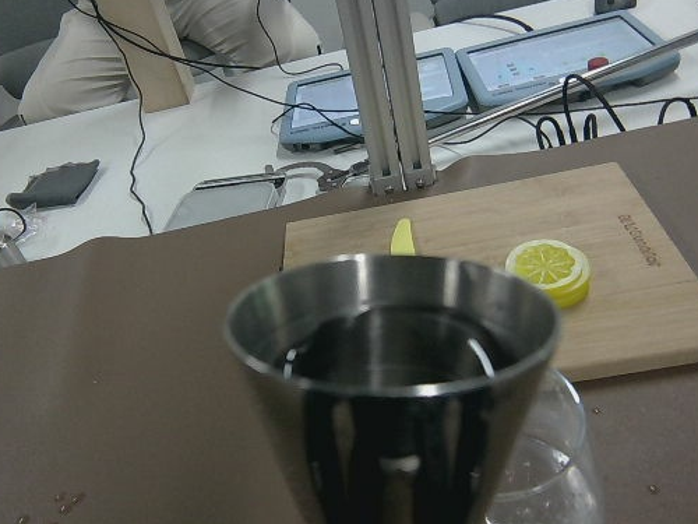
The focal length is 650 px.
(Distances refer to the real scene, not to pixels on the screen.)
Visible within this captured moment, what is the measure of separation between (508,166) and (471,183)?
0.154ft

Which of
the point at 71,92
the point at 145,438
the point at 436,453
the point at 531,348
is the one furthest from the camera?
the point at 71,92

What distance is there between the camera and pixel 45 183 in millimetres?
1083

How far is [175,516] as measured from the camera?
449 millimetres

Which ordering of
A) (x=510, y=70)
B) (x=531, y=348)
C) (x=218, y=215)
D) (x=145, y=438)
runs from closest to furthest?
(x=531, y=348) → (x=145, y=438) → (x=218, y=215) → (x=510, y=70)

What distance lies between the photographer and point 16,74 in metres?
2.268

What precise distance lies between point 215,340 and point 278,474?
6.20 inches

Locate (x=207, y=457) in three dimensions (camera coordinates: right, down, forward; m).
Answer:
(-0.104, 0.143, 0.480)

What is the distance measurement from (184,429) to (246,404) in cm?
5.0

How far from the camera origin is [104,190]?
41.62 inches

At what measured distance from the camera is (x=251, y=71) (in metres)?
1.323

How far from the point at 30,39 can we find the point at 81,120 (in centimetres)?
122.8

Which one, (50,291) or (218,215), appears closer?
(50,291)

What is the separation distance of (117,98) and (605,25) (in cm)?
104.7

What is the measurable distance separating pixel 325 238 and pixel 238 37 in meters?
1.008

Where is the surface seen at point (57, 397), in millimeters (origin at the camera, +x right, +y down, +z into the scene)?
(-252, 117, 561)

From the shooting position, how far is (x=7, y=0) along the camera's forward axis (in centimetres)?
218.3

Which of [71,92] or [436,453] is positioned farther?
[71,92]

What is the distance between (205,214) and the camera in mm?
867

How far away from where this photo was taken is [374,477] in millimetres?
149

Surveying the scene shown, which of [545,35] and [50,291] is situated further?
[545,35]

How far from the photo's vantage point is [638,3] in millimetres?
1197

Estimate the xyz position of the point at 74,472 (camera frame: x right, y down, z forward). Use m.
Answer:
(-0.209, 0.160, 0.495)
